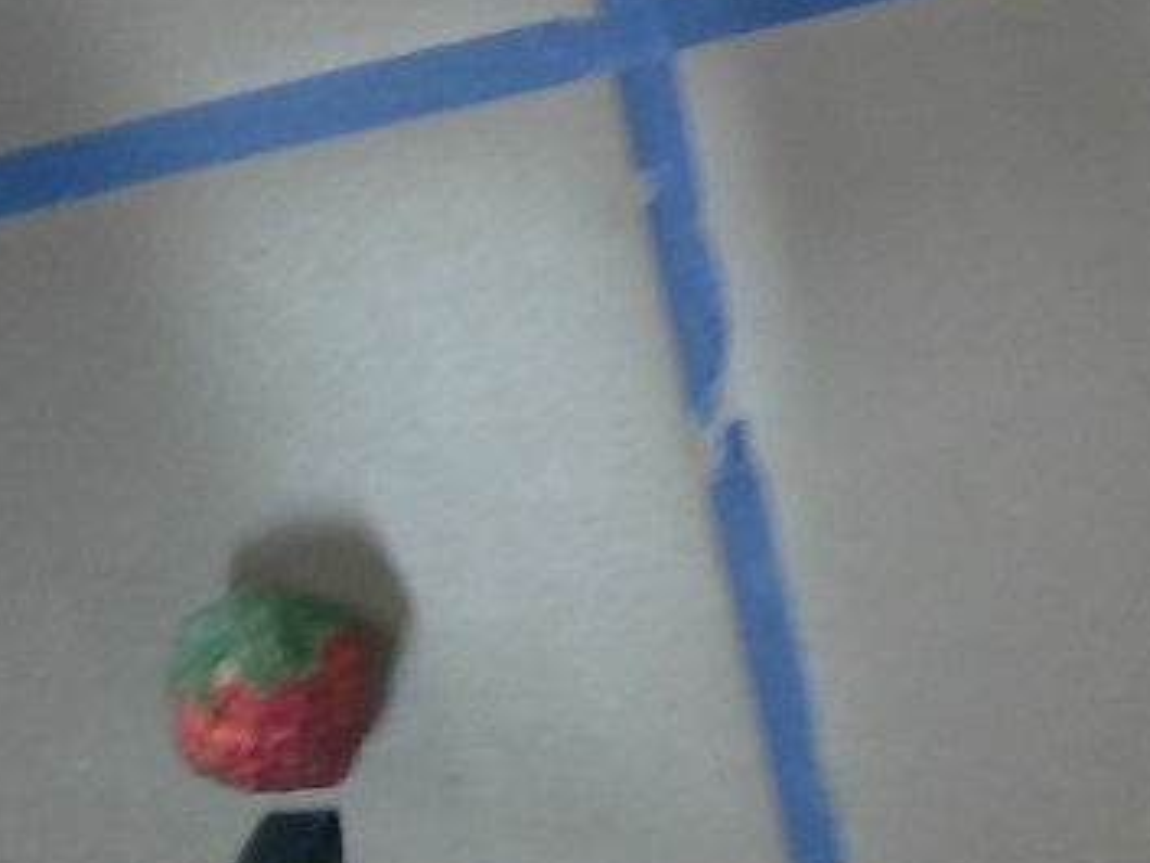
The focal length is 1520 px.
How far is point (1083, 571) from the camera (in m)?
0.244
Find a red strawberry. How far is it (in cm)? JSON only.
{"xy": [268, 669], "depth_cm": 24.0}
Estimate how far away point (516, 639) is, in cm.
25.8
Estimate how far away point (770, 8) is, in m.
0.225
